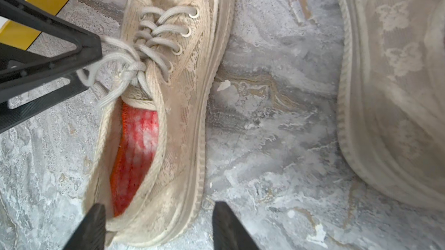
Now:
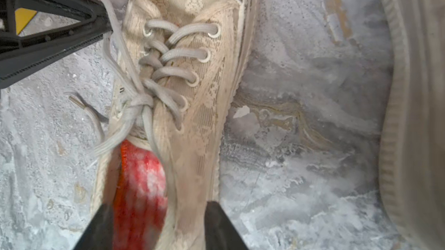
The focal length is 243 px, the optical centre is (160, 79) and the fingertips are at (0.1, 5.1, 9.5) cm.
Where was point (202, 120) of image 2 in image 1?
[185, 81]
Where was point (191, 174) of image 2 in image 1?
[176, 119]
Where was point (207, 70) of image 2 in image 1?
[188, 43]
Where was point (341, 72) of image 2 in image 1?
[304, 46]
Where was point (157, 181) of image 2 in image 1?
[151, 138]
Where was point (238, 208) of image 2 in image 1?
[223, 166]
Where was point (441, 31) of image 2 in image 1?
out of view
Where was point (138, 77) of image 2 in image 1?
[134, 48]
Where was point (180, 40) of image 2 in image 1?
[167, 19]
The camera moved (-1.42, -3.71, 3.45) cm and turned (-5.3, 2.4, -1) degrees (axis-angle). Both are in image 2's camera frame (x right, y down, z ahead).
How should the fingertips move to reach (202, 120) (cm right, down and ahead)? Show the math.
Same point in image 1: (185, 81)
Lens distortion: small
Without the rotation = (185, 81) rotated by (5.3, -2.4, 1) degrees = (175, 59)
Shift in y = 59 - 120 = -61 px
Pixels from centre = 59 - 79 = -20 px
Depth = (focal length * move down - pixels from centre * move ahead) / shift = (243 * (-3.71) - (-20) * 3.45) / (-61) = (-901.53 - (-69)) / (-61) = -832.53 / (-61) = 13.6 cm
Right of the camera = (x - centre x) * depth / focal length = (202 - 160) * 13.6 / 243 = 2.4 cm
Down from the camera = (y - centre y) * depth / focal length = (120 - 79) * 13.6 / 243 = 2.3 cm
Offset = (right, down, depth) - fingertips = (2.4, 2.3, 13.6) - (0.1, 5.1, 9.5) = (2.3, -2.8, 4.1) cm
Is that point where the fingertips would close? no
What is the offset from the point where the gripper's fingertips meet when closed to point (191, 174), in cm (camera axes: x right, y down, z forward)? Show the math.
Same point in image 1: (176, 119)
Lens distortion: small
Without the rotation = (176, 119) rotated by (5.3, -2.4, 1) degrees = (165, 96)
Shift in y = 96 - 174 = -78 px
Pixels from centre = 96 - 79 = 17 px
Depth = (focal length * move down - pixels from centre * move ahead) / shift = (243 * (-3.71) - 17 * 3.45) / (-78) = (-901.53 - 58.65) / (-78) = -960.18 / (-78) = 12.3 cm
Right of the camera ~ 1.6 cm
Down from the camera ~ 4.5 cm
Offset = (right, down, depth) - fingertips = (1.6, 4.5, 12.3) - (0.1, 5.1, 9.5) = (1.5, -0.6, 2.8) cm
Is that point where the fingertips would close? no
